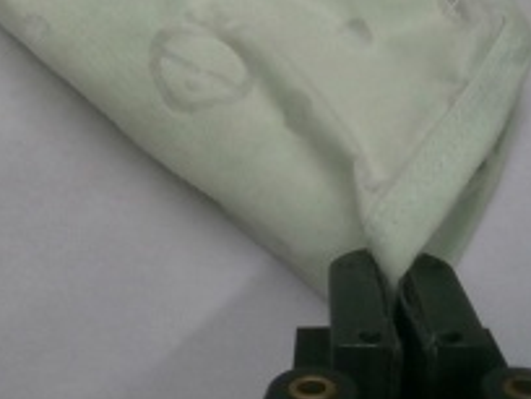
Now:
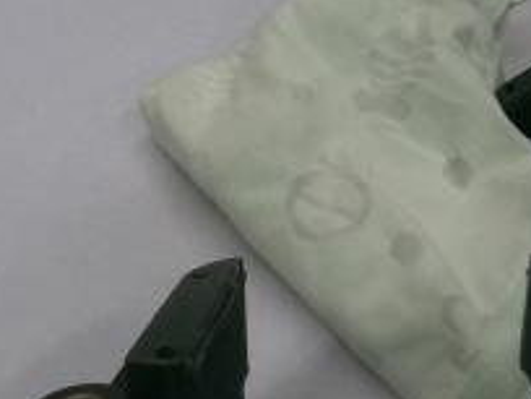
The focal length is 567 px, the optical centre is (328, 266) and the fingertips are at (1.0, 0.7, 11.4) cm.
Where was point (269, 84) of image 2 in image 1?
out of view
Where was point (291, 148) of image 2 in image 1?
out of view
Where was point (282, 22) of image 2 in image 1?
out of view
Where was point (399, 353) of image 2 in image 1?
[300, 231]
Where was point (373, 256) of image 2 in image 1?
[264, 127]
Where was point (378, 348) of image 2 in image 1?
[278, 228]
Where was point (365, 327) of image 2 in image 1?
[262, 206]
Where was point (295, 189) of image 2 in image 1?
[158, 46]
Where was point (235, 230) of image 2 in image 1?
[93, 108]
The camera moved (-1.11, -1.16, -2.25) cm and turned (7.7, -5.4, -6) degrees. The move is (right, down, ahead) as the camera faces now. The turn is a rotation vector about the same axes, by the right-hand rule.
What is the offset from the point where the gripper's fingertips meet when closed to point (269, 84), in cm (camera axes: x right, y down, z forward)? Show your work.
In image 1: out of view, so can't triangulate
Estimated depth ≈ 15.6 cm
Right of the camera = (x − centre x) × depth / focal length = (269 − 328) × 15.6 / 567 = -1.6 cm
Down from the camera = (y − centre y) × depth / focal length = (84 − 266) × 15.6 / 567 = -5.0 cm
Offset = (right, down, depth) − fingertips = (-1.6, -5.0, 15.6) − (1.0, 0.7, 11.4) = (-2.6, -5.7, 4.2) cm
Between the fingers? no
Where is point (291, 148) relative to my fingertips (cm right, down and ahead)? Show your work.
In image 1: out of view, so can't triangulate
Estimated depth ≈ 15.0 cm
Right of the camera = (x − centre x) × depth / focal length = (291 − 328) × 15.0 / 567 = -1.0 cm
Down from the camera = (y − centre y) × depth / focal length = (148 − 266) × 15.0 / 567 = -3.1 cm
Offset = (right, down, depth) − fingertips = (-1.0, -3.1, 15.0) − (1.0, 0.7, 11.4) = (-2.0, -3.8, 3.6) cm
Between the fingers? no
